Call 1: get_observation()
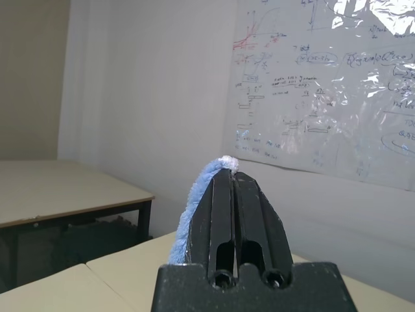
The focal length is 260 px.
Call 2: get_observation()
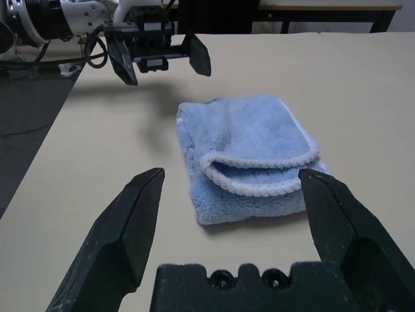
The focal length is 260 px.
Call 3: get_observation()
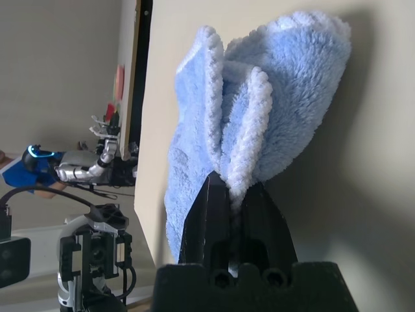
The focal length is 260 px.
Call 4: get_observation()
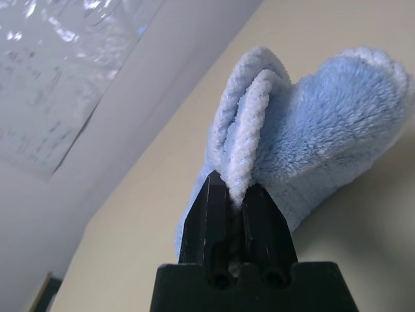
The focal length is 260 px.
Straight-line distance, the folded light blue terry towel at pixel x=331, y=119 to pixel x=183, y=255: 8.0 centimetres.
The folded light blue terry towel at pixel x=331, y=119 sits 10.8 centimetres from the camera.
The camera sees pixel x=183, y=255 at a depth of 7.9 centimetres.
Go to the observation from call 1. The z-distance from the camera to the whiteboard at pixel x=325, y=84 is 102.3 centimetres.
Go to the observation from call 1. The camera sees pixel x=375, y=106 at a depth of 92.8 centimetres.
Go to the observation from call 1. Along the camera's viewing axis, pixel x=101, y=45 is 192.8 centimetres out.
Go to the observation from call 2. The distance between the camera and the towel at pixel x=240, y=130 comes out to 24.8 centimetres.
